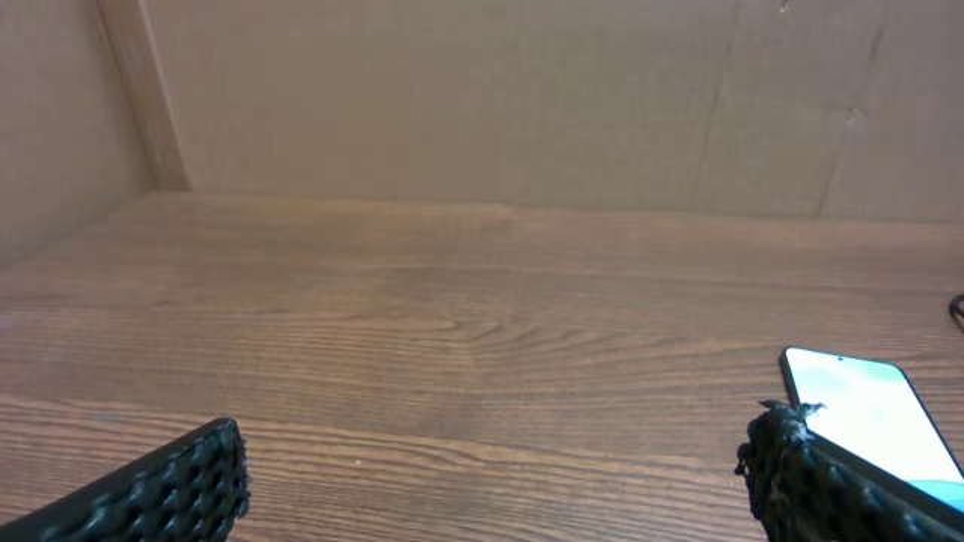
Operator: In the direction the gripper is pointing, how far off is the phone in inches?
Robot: The approach-axis offset between the TCP and the phone is 6.3 inches.
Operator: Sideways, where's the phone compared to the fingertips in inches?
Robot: Measured sideways from the fingers, the position of the phone is 9.6 inches right.
